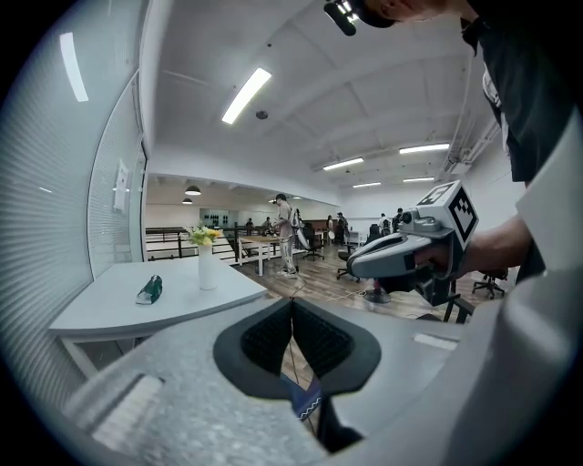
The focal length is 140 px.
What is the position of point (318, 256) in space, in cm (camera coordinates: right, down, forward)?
(89.3, 80.3, 420.3)

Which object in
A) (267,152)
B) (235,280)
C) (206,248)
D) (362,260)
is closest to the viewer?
(362,260)

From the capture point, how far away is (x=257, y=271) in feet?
9.780

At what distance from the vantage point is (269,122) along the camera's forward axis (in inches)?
111.68

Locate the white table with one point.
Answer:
(110, 314)

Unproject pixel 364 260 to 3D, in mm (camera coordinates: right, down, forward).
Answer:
(82, 33, 138)

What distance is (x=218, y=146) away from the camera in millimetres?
2929

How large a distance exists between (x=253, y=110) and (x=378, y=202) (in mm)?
5727

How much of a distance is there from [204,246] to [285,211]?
226.0cm

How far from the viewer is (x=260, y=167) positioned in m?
3.785

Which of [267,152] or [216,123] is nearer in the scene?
[216,123]

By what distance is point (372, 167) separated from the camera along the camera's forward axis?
4602mm

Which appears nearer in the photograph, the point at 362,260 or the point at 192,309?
the point at 362,260

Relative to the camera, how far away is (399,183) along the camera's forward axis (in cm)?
477.3

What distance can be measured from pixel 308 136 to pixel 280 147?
3.221ft

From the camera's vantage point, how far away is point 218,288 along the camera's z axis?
659 mm

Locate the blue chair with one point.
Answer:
[302, 398]

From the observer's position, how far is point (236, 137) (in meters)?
3.208

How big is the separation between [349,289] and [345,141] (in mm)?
3923
